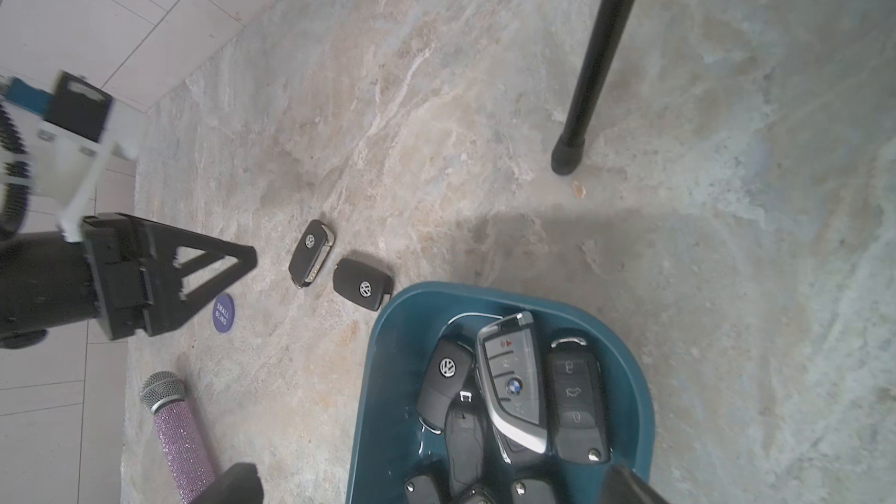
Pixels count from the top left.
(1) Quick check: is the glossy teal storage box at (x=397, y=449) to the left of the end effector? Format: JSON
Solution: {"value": true}
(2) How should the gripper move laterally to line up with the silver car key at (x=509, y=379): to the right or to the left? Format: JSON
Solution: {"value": "right"}
